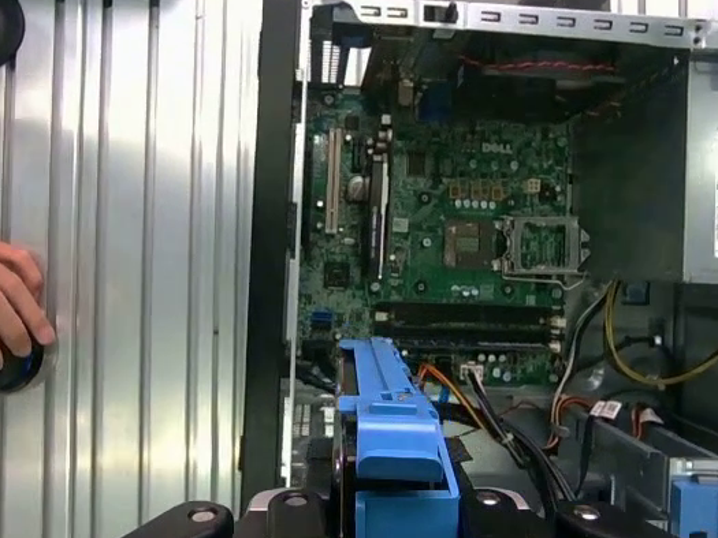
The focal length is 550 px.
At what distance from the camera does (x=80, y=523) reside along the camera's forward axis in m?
0.454

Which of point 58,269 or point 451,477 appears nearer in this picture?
point 451,477

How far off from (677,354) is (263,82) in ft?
1.376

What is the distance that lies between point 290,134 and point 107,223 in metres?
0.244

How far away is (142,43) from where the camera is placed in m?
0.459

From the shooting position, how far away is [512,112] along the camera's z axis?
0.395 m

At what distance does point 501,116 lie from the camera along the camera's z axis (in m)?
0.406

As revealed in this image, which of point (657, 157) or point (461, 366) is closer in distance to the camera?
point (657, 157)

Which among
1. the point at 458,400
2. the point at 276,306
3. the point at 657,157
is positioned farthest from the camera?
the point at 458,400

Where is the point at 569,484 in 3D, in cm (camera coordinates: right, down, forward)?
(16.0, 16.4, 41.8)

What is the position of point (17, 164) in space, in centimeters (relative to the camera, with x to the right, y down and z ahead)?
(-29.2, -8.9, 45.0)

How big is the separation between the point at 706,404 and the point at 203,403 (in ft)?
1.344

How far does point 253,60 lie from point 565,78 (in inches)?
10.51

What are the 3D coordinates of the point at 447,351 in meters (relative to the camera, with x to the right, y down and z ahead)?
(0.073, 0.068, 0.451)

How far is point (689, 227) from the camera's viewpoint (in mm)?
329

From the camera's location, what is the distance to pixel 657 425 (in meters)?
0.411

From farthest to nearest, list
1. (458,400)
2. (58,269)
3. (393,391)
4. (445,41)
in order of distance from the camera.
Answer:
(58,269) > (458,400) > (445,41) > (393,391)

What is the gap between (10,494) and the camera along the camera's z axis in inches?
17.70

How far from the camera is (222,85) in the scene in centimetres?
46.4

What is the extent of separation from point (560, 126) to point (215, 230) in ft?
1.017

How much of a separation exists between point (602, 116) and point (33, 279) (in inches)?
18.61

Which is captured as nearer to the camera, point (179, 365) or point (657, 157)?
point (657, 157)

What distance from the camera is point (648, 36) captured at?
31.3 cm
